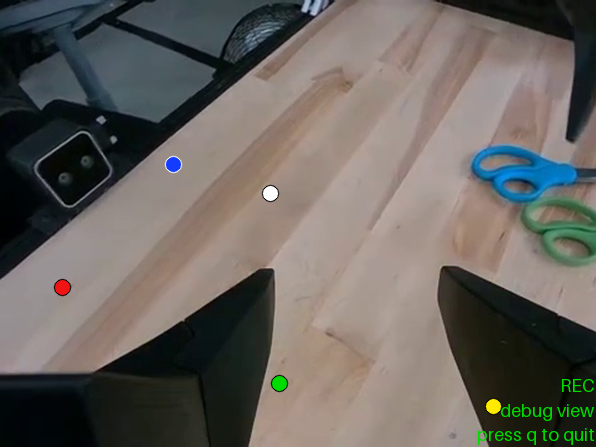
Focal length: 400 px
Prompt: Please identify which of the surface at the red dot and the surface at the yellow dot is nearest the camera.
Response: surface at the yellow dot

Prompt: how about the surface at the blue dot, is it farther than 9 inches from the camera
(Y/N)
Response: Y

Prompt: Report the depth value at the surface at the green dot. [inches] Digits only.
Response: 9.0

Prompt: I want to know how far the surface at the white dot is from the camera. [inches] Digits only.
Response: 12.1

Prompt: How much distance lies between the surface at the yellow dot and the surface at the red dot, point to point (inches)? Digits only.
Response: 10.5

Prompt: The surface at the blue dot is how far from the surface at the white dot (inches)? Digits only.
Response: 3.3

